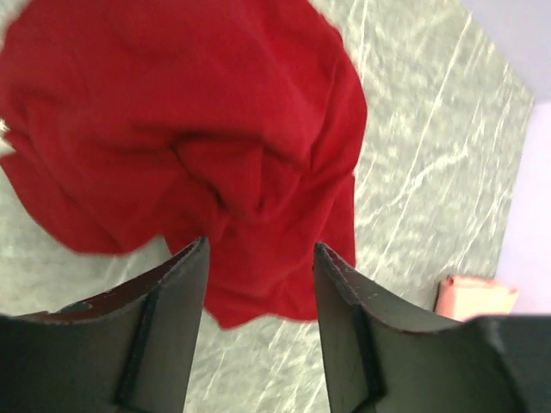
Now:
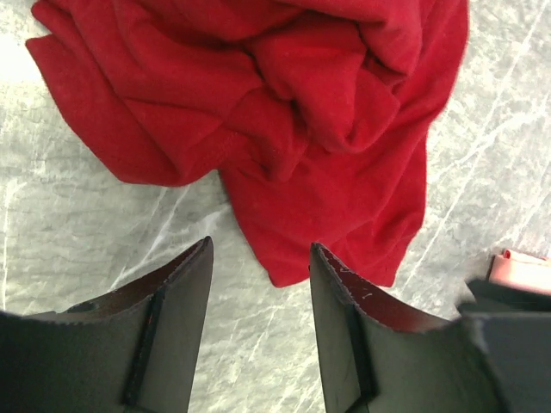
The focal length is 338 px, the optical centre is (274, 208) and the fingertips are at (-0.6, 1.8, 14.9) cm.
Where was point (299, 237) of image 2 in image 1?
[235, 286]
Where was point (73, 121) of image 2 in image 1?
[34, 213]
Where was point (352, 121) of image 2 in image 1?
[259, 196]
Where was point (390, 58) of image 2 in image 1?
[282, 149]
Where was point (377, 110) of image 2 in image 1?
[280, 186]
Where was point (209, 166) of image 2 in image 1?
[148, 237]
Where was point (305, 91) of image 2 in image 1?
[217, 179]
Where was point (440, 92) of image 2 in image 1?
[349, 155]
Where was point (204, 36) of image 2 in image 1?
[135, 146]
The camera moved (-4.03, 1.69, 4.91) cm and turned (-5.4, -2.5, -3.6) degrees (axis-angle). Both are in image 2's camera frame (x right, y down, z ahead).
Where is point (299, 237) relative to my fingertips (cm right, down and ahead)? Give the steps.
Same point in image 1: (235, 286)
Lens distortion: small
Without the rotation = (235, 286) rotated by (5.4, 2.5, 3.6) degrees = (247, 251)
Parallax in x = 247 - 299 = -52 px
Pixels from centre = 247 - 274 = -27 px
Depth = (focal length * move right - pixels from centre * move ahead) / parallax = (338 * (-4.03) - (-27) * 4.91) / (-52) = (-1362.14 - (-132.57)) / (-52) = -1229.57 / (-52) = 23.6 cm
Right of the camera = (x - centre x) * depth / focal length = (299 - 274) * 23.6 / 338 = 1.7 cm
Down from the camera = (y - centre y) * depth / focal length = (237 - 208) * 23.6 / 338 = 2.0 cm
Offset = (right, down, depth) - fingertips = (1.7, 2.0, 23.6) - (-0.6, 1.8, 14.9) = (2.3, 0.2, 8.7) cm
Between the fingers? no
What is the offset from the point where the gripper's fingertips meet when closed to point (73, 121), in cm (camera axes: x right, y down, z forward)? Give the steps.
Same point in image 1: (34, 213)
Lens distortion: small
Without the rotation = (34, 213) rotated by (5.4, 2.5, 3.6) degrees = (56, 167)
Parallax in y = 167 - 121 = 46 px
Pixels from centre = 167 - 208 = -41 px
Depth = (focal length * move down - pixels from centre * move ahead) / parallax = (338 * 1.69 - (-41) * 4.91) / 46 = (571.22 - (-201.31)) / 46 = 772.53 / 46 = 16.8 cm
Right of the camera = (x - centre x) * depth / focal length = (73 - 274) * 16.8 / 338 = -10.0 cm
Down from the camera = (y - centre y) * depth / focal length = (121 - 208) * 16.8 / 338 = -4.3 cm
Offset = (right, down, depth) - fingertips = (-10.0, -4.3, 16.8) - (-0.6, 1.8, 14.9) = (-9.4, -6.1, 1.9) cm
Between the fingers? no
